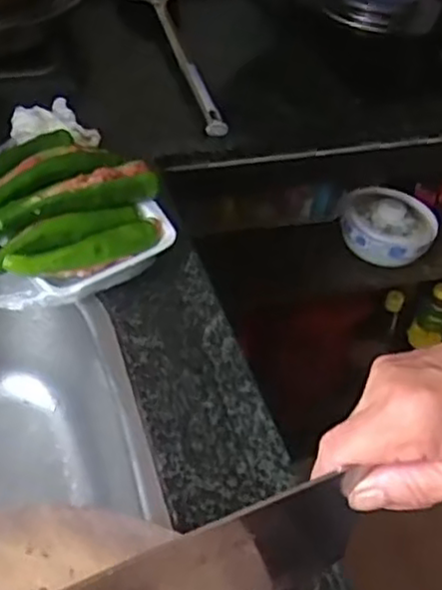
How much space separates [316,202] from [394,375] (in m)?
0.887

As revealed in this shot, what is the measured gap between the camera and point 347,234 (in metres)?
1.160

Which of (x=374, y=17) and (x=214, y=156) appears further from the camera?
(x=374, y=17)

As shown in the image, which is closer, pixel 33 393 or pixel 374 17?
pixel 33 393

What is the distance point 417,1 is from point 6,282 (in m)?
0.678

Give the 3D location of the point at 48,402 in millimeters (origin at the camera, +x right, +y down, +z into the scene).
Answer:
(-164, 101, 672)

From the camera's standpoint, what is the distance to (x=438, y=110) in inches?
34.94

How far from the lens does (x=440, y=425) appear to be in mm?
300

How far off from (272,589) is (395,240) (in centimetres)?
81.3

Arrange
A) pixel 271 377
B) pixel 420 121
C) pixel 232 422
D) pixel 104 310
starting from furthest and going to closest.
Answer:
pixel 271 377 > pixel 420 121 > pixel 104 310 > pixel 232 422

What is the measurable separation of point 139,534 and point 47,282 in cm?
22.5

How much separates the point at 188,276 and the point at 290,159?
243 mm

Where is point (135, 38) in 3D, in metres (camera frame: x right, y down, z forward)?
(-0.114, -0.340, 0.904)

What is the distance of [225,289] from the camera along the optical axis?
1156mm

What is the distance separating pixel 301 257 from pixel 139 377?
665 mm

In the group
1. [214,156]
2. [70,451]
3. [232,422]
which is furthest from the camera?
[214,156]

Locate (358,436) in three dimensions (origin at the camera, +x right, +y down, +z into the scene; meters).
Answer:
(0.059, 0.060, 0.313)

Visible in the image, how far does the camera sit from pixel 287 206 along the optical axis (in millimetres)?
1179

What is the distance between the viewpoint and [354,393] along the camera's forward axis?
163.2 cm

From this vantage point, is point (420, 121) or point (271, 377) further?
point (271, 377)

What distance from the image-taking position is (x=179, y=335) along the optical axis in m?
0.569

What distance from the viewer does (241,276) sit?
113.4 cm

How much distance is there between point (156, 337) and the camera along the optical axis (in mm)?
563
